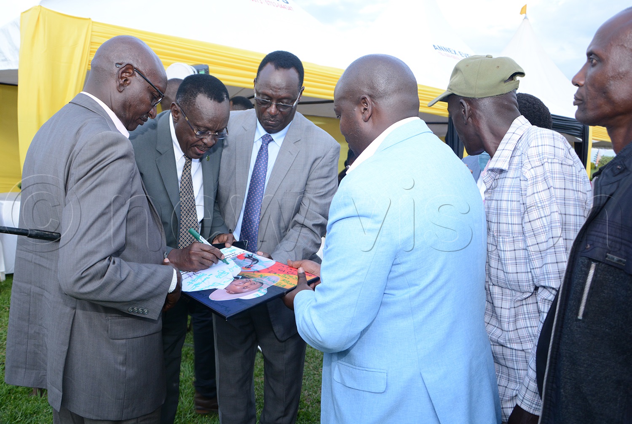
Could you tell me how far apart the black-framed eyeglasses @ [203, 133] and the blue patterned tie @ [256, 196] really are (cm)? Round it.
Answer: 26cm.
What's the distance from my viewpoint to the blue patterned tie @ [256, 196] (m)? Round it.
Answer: 1.49m.
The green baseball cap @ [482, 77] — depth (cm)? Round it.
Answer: 116cm.
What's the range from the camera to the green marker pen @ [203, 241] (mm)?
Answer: 1342mm.
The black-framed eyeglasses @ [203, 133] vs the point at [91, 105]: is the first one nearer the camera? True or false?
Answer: False.
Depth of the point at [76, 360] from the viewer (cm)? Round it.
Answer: 101cm.
